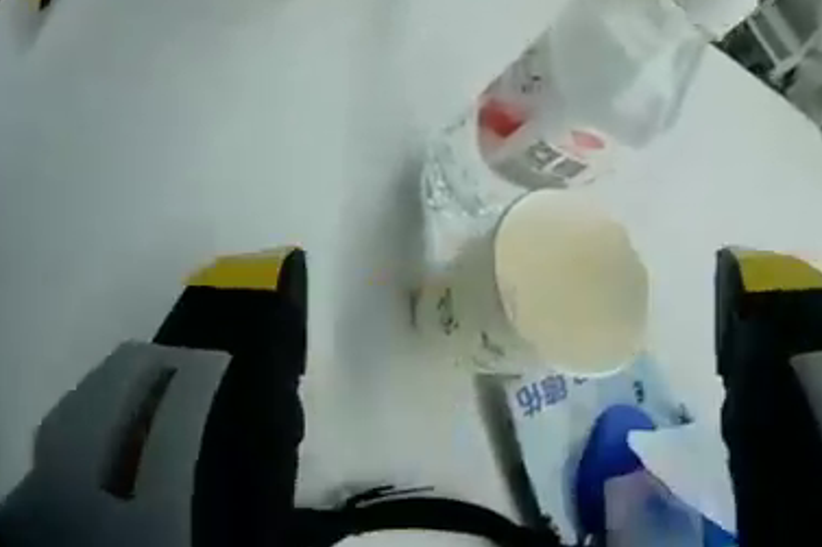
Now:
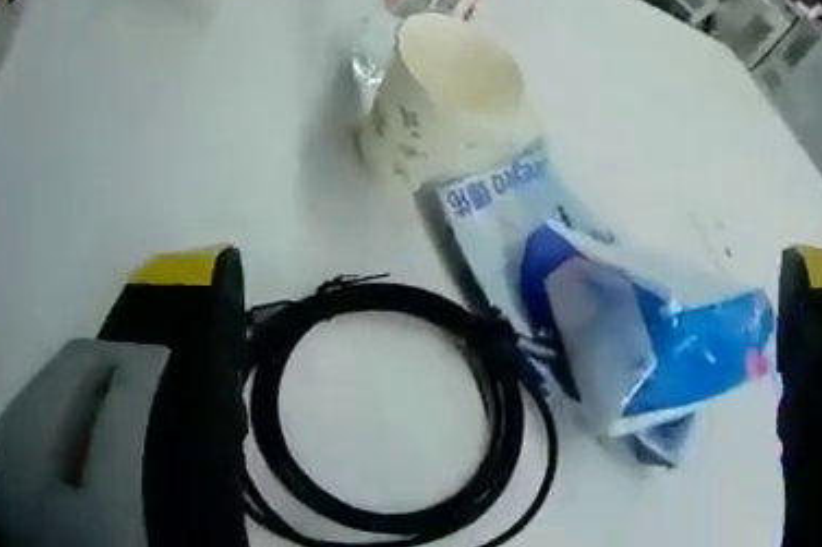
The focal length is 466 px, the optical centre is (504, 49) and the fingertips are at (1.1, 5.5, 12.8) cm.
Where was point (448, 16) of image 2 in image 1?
[565, 189]
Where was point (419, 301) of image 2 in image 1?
[465, 517]
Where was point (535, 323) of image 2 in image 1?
[583, 529]
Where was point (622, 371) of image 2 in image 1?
out of view
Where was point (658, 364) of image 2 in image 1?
out of view
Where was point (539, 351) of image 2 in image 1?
out of view
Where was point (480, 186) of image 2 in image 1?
[558, 379]
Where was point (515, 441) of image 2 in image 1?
out of view
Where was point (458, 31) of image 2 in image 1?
[575, 229]
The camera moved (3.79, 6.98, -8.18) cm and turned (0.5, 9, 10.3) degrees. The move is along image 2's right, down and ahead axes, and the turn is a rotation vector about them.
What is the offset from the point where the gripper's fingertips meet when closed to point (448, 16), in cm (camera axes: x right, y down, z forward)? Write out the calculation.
In image 1: (565, 189)
Lens distortion: small
With the camera's turn undone = (565, 189) rotated by (-0.5, -9, -10.3) degrees = (516, 185)
Disparity in y = 185 - 16 = 169 px
Pixels from centre = 185 - 49 = 136 px
Depth = (focal length · move down - pixels from centre · move ahead) / disparity = (466 · 6.98 - 136 · (-8.18)) / 169 = (3252.68 - (-1112.48)) / 169 = 4365.16 / 169 = 25.8 cm
Right of the camera = (x - centre x) · depth / focal length = (448 - 504) · 25.8 / 466 = -3.1 cm
Down from the camera = (y - centre y) · depth / focal length = (16 - 49) · 25.8 / 466 = -1.8 cm
Offset = (right, down, depth) - fingertips = (-3.1, -1.8, 25.8) - (1.1, 5.5, 12.8) = (-4.2, -7.3, 13.0) cm
Between the fingers? no
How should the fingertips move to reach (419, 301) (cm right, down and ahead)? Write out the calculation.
In image 1: (465, 517)
Lens distortion: too large to triangulate
Depth by eye ≈ 18.9 cm
Right of the camera ≈ -3.9 cm
Down from the camera ≈ 11.6 cm
Offset = (right, down, depth) - fingertips = (-3.9, 11.6, 18.9) - (1.1, 5.5, 12.8) = (-5.0, 6.1, 6.1) cm
Between the fingers? no
